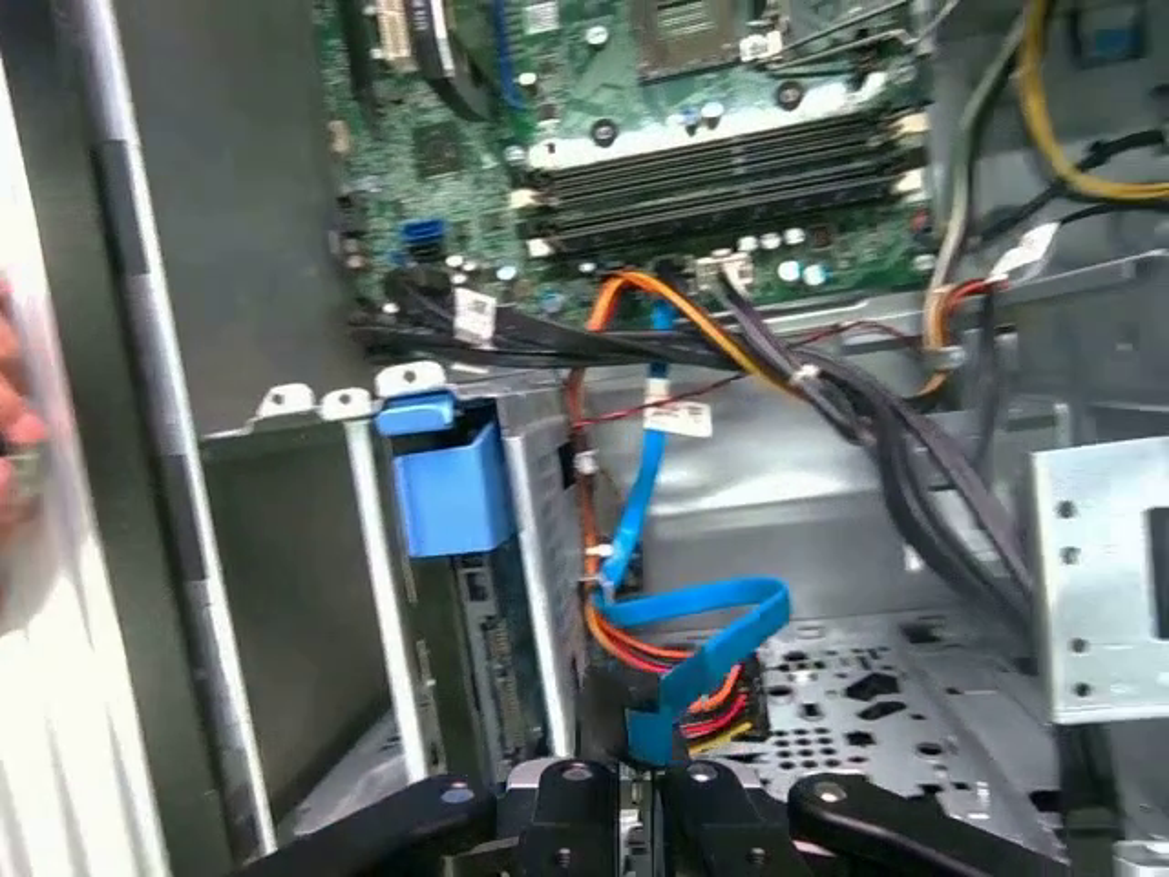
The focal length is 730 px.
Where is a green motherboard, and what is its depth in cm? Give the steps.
Position in the image: (651, 128)
Opposite edges: (337, 160), (925, 160)
Size in pixels = 925 - 337 = 588 px
Physical size ≈ 24.3 cm
Distance from the camera = focal length × physical size / size in pixels = 730 × 24.3 / 588 = 30.2 cm
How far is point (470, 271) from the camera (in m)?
0.307
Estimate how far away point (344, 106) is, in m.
0.317
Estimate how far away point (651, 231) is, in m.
0.284
